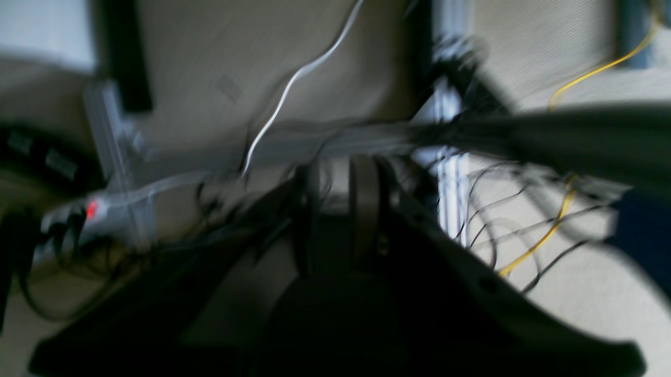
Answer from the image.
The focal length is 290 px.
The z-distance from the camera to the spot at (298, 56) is 18.3 inches.
